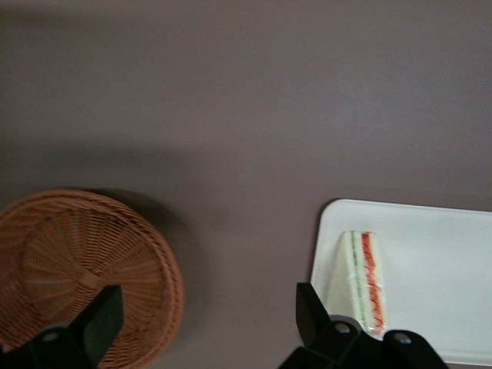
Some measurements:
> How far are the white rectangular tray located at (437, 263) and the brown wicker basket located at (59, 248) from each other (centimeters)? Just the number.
57.7
